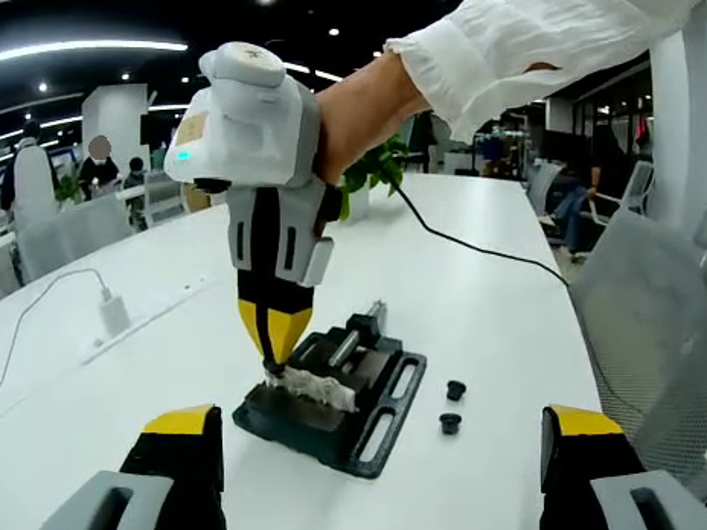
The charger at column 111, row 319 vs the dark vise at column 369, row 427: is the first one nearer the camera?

No.

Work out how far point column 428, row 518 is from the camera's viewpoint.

16.4 cm.

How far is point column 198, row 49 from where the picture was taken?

391.3 cm.

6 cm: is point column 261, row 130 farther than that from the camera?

Yes.

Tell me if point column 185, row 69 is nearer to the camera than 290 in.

Yes.

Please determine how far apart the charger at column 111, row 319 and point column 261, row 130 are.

39.3 cm.

